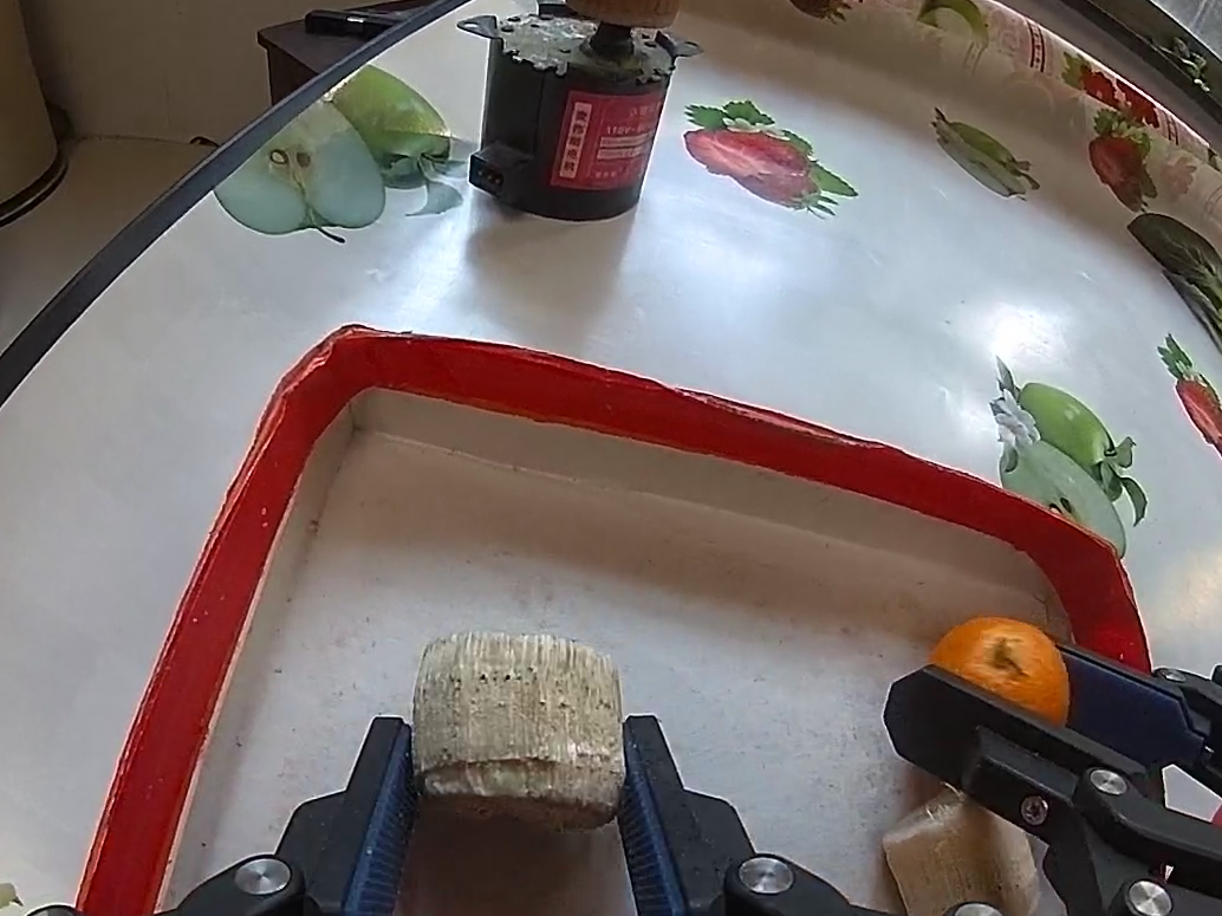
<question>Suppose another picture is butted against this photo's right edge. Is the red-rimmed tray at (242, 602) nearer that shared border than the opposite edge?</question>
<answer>no</answer>
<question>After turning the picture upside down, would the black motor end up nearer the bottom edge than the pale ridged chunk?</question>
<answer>yes</answer>
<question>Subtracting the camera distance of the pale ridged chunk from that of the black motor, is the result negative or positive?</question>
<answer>positive</answer>
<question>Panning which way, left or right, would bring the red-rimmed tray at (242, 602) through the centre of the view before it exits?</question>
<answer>left</answer>
